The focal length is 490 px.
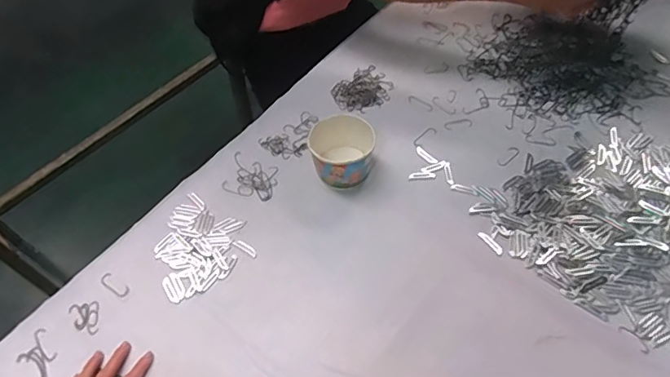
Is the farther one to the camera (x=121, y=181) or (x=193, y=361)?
(x=121, y=181)

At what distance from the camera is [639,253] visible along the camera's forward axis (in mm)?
652

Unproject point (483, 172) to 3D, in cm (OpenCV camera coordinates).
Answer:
(22.4, -2.4, 74.4)

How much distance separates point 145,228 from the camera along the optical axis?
716 millimetres

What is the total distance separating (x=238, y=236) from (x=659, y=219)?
0.582 meters

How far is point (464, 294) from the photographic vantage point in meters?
0.633

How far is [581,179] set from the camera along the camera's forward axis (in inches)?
28.50

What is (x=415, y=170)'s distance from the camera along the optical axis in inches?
29.56

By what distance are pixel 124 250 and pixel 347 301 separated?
0.327m

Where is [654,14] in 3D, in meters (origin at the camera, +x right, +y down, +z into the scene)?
(0.594, -0.324, 0.921)

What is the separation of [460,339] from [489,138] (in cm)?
33.2

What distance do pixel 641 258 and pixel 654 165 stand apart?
0.165m

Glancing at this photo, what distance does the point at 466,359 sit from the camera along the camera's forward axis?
0.589 m

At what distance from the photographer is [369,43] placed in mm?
912

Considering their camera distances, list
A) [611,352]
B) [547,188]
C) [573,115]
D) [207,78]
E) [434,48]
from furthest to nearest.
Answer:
[207,78]
[434,48]
[573,115]
[547,188]
[611,352]

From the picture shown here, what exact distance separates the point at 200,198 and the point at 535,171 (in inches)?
19.83

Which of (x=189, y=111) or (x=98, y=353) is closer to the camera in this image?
(x=98, y=353)

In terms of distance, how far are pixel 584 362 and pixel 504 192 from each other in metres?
0.248

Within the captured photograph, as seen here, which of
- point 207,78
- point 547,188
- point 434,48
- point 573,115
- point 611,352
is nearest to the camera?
point 611,352

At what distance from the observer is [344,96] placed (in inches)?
33.16

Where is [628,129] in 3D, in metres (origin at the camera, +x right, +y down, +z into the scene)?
(0.459, -0.092, 0.772)

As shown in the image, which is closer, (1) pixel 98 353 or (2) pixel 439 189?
(1) pixel 98 353

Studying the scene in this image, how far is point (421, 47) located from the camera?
0.907m
